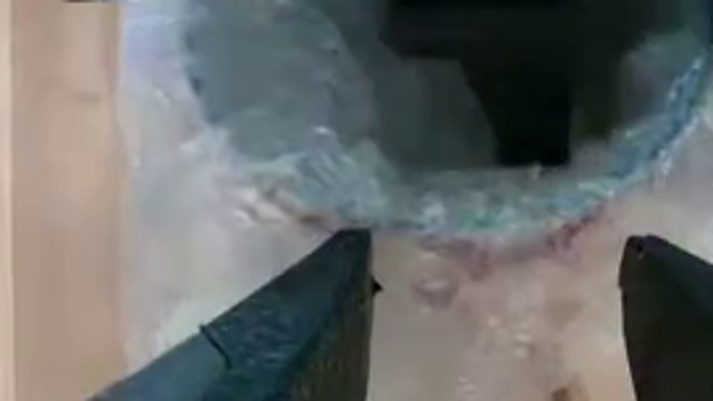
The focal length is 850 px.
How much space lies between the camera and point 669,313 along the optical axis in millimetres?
88

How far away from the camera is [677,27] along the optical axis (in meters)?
0.152

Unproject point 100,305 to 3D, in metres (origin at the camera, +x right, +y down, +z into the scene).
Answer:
(-0.069, 0.028, 0.239)

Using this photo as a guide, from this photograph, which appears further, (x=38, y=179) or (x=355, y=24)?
(x=38, y=179)

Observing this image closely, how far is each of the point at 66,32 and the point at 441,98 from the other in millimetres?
197

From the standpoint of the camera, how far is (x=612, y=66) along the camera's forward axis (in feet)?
0.498

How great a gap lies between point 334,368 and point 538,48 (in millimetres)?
76

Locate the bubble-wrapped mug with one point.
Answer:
[457, 119]

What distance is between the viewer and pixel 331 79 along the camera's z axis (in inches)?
5.77

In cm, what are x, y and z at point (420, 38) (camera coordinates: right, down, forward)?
(1.0, -2.5, 13.1)

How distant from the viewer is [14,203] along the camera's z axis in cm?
26.1

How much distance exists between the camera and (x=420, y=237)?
136 millimetres

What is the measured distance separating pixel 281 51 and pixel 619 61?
6.2 centimetres

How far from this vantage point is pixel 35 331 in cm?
23.6

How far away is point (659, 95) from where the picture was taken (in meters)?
0.149

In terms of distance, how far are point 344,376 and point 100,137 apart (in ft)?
0.671
